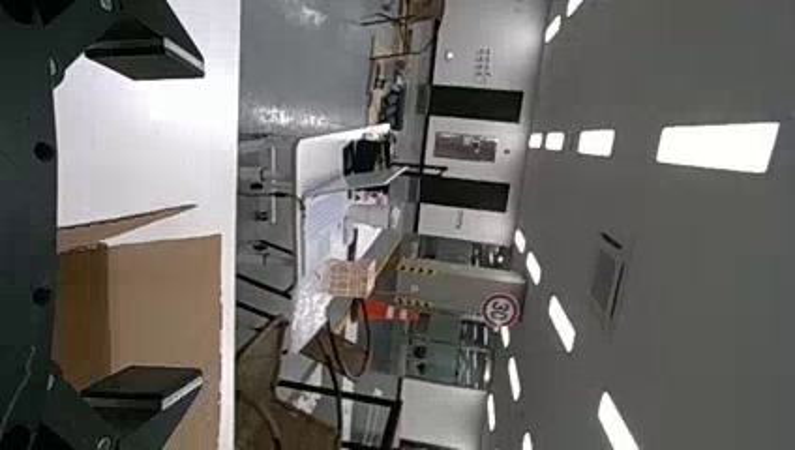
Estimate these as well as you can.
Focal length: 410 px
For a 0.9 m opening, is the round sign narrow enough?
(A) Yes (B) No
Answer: A
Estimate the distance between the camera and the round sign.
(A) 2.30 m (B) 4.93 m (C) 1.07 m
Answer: B
